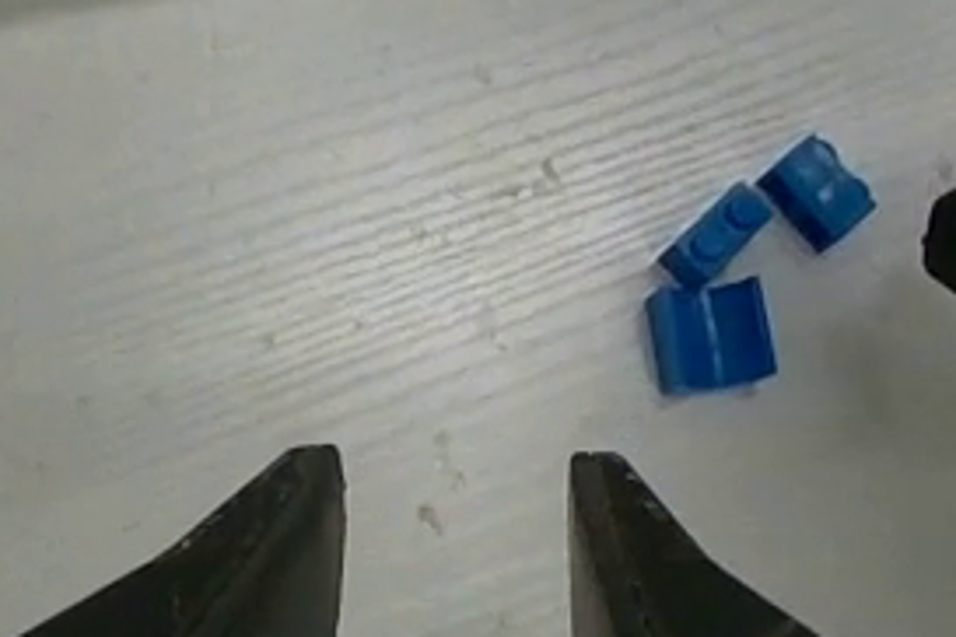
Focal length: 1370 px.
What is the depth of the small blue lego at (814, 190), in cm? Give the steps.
Real span: about 1.5 cm
Opposite edges: (785, 158), (849, 228)
Span in pixels = sqrt((849 - 785)^2 + (228 - 158)^2) = 95 px
Distance from the camera = focal length * real span / span in pixels = 1370 * 1.5 / 95 = 21.6 cm
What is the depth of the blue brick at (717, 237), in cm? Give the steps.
Real span: about 1.8 cm
Opposite edges: (676, 279), (758, 197)
Span in pixels = sqrt((758 - 676)^2 + (279 - 197)^2) = 116 px
Distance from the camera = focal length * real span / span in pixels = 1370 * 1.8 / 116 = 21.3 cm
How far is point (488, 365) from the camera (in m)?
0.208
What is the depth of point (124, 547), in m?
0.192
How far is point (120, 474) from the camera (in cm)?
19.4
